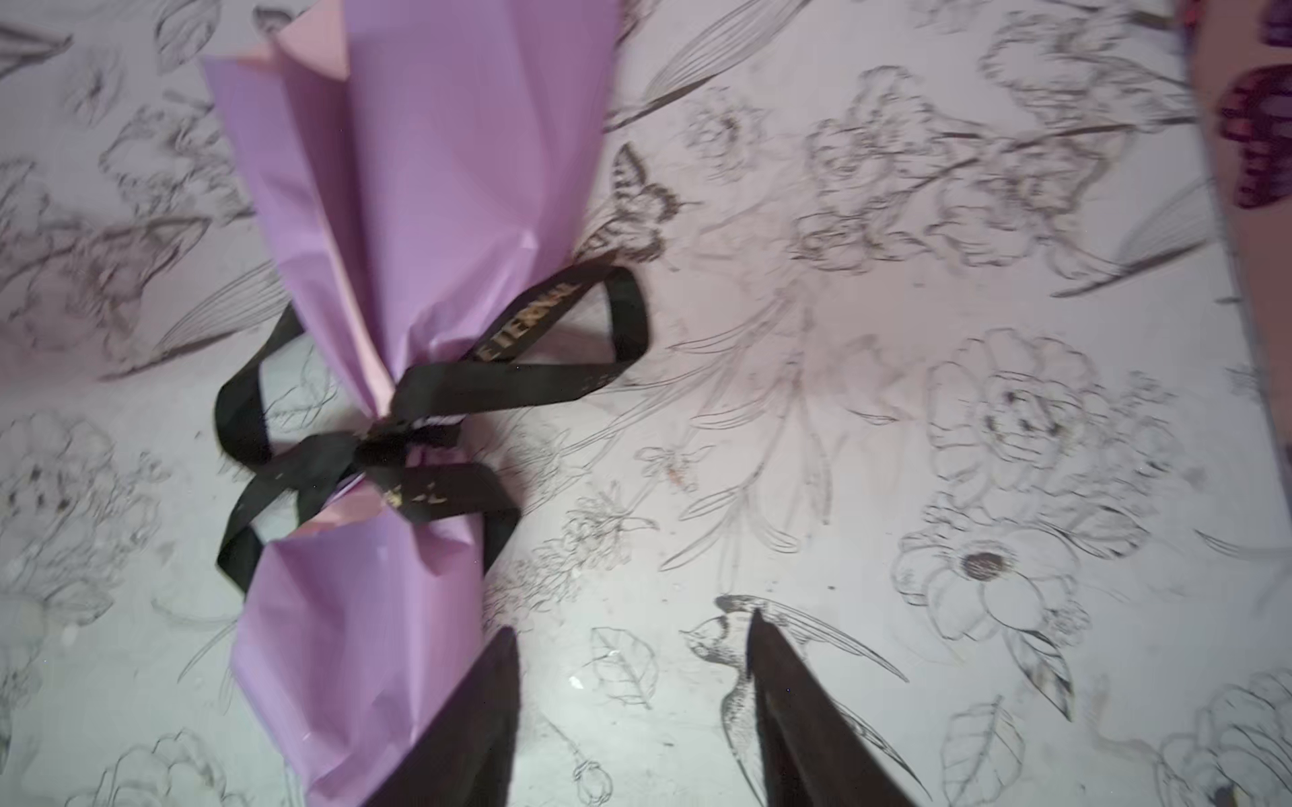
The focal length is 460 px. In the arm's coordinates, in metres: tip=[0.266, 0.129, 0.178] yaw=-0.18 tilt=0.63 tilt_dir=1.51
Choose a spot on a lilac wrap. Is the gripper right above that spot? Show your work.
Lilac wrap: pixel (419, 163)
Spot straight below the gripper: (655, 533)
Gap right in the image ≈ -0.114 m
Gap up in the image ≈ 0.179 m
Image right, in the arm's axes = (cos(yaw), sin(yaw)) = (cos(-0.18), sin(-0.18)) = (0.984, -0.179)
Image up, in the arm's axes = (-sin(yaw), cos(yaw)) = (0.179, 0.984)
Move = gap right × image right + gap up × image up = -0.114 × (0.984, -0.179) + 0.179 × (0.179, 0.984) = (-0.080, 0.197) m
New position = tip + move = (0.266, 0.129) + (-0.080, 0.197) = (0.186, 0.326) m
Length of the move = √((-0.080)² + 0.197²) = 0.213 m
Lined up (within 0.02 m)? 0.213 ≥ 0.02, so no
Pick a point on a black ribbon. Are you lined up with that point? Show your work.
Black ribbon: pixel (468, 385)
Spot straight below the gripper: (655, 533)
Gap right in the image ≈ -0.090 m
Gap up in the image ≈ 0.074 m
Image right, in the arm's axes = (cos(yaw), sin(yaw)) = (cos(-0.18), sin(-0.18)) = (0.984, -0.179)
Image up, in the arm's axes = (-sin(yaw), cos(yaw)) = (0.179, 0.984)
Move = gap right × image right + gap up × image up = -0.090 × (0.984, -0.179) + 0.074 × (0.179, 0.984) = (-0.075, 0.089) m
New position = tip + move = (0.266, 0.129) + (-0.075, 0.089) = (0.191, 0.218) m
Length of the move = √((-0.075)² + 0.089²) = 0.116 m
Lined up (within 0.02 m)? 0.116 ≥ 0.02, so no
